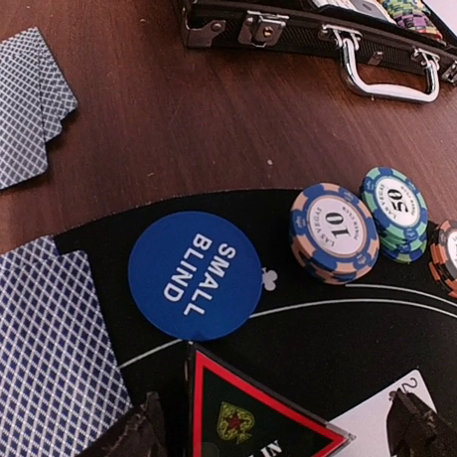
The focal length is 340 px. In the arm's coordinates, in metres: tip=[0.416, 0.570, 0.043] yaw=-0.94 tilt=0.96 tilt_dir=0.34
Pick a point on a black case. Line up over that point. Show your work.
Black case: pixel (285, 25)
Where the gripper would land: (271, 415)
Gap right in the picture ≈ 0.004 m
Gap up in the picture ≈ 0.200 m
Picture right, in the arm's axes = (cos(yaw), sin(yaw)) = (cos(-0.94), sin(-0.94)) = (0.590, -0.808)
Picture up, in the arm's axes = (-sin(yaw), cos(yaw)) = (0.808, 0.590)
Move = gap right · picture right + gap up · picture up = 0.004 · (0.590, -0.808) + 0.200 · (0.808, 0.590) = (0.164, 0.115) m
Target = tip + move = (0.416, 0.570) + (0.164, 0.115) = (0.580, 0.685) m
Distance to move = √(0.164² + 0.115²) = 0.200 m
Lined up already (within 0.02 m)? 0.200 ≥ 0.02, so no
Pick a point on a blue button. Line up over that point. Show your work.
Blue button: pixel (195, 273)
Where the gripper would land: (271, 415)
Gap right in the picture ≈ -0.027 m
Gap up in the picture ≈ 0.048 m
Picture right, in the arm's axes = (cos(yaw), sin(yaw)) = (cos(-0.94), sin(-0.94)) = (0.590, -0.808)
Picture up, in the arm's axes = (-sin(yaw), cos(yaw)) = (0.808, 0.590)
Move = gap right · picture right + gap up · picture up = -0.027 · (0.590, -0.808) + 0.048 · (0.808, 0.590) = (0.023, 0.050) m
Target = tip + move = (0.416, 0.570) + (0.023, 0.050) = (0.439, 0.620) m
Distance to move = √(0.023² + 0.050²) = 0.055 m
Lined up already (within 0.02 m)? 0.055 ≥ 0.02, so no
